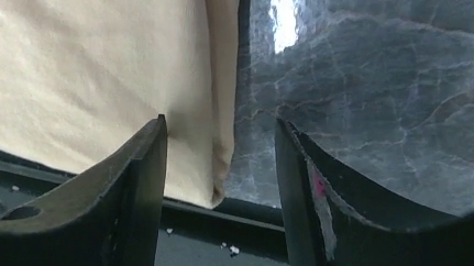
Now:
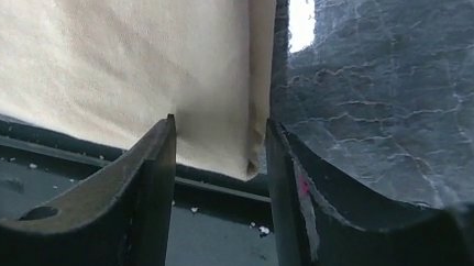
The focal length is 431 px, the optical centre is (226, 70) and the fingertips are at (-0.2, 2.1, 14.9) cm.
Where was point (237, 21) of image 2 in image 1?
[200, 62]
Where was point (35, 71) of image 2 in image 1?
[11, 104]
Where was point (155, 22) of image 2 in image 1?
[124, 61]
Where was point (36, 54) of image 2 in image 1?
[12, 88]
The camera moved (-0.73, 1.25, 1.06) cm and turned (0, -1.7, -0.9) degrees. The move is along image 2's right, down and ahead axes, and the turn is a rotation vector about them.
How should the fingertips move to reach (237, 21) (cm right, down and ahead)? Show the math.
Same point in image 1: (200, 62)
Lens distortion: small
Without the rotation = (200, 62) rotated by (0, 1.7, 0.9) degrees = (213, 62)
Shift in y = 62 - 21 = 41 px
Pixels from centre = 62 - 70 = -8 px
Depth = (focal length × move down - pixels from centre × move ahead) / shift = (431 × 1.25 - (-8) × 1.06) / 41 = (538.75 - (-8.48)) / 41 = 547.23 / 41 = 13.3 cm
Right of the camera = (x - centre x) × depth / focal length = (237 - 226) × 13.3 / 431 = 0.3 cm
Down from the camera = (y - centre y) × depth / focal length = (21 - 70) × 13.3 / 431 = -1.5 cm
From the fingertips = (right, down, depth) - fingertips = (0.3, -1.5, 13.3) - (-0.2, 2.1, 14.9) = (0.5, -3.6, -1.6) cm
Between the fingers? no
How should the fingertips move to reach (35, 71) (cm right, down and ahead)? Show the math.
Same point in image 1: (11, 104)
Lens distortion: small
Without the rotation = (11, 104) rotated by (0, 1.7, 0.9) degrees = (26, 100)
Shift in y = 100 - 71 = 29 px
Pixels from centre = 100 - 70 = 30 px
Depth = (focal length × move down - pixels from centre × move ahead) / shift = (431 × 1.25 - 30 × 1.06) / 29 = (538.75 - 31.8) / 29 = 506.95 / 29 = 17.5 cm
Right of the camera = (x - centre x) × depth / focal length = (35 - 226) × 17.5 / 431 = -7.8 cm
Down from the camera = (y - centre y) × depth / focal length = (71 - 70) × 17.5 / 431 = 0.0 cm
From the fingertips = (right, down, depth) - fingertips = (-7.8, 0.0, 17.5) - (-0.2, 2.1, 14.9) = (-7.6, -2.1, 2.6) cm
Between the fingers? no
